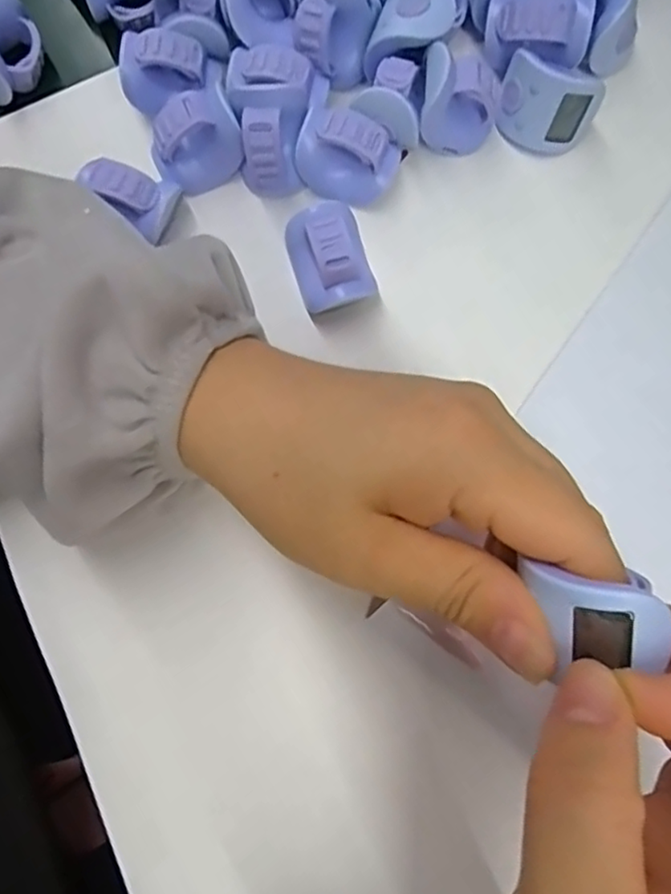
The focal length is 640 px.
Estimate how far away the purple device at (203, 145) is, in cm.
26.3
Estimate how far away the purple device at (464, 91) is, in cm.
25.9
